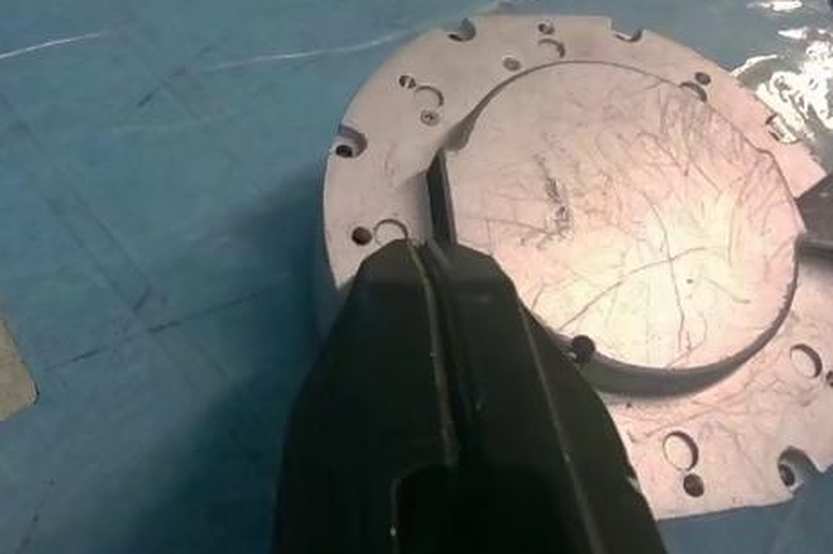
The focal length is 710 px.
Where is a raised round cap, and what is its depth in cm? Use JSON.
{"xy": [614, 240], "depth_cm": 11.5}
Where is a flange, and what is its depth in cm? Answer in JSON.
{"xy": [389, 173], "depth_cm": 12.2}
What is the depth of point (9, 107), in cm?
14.0
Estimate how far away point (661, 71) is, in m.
0.146
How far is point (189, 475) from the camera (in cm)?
11.1
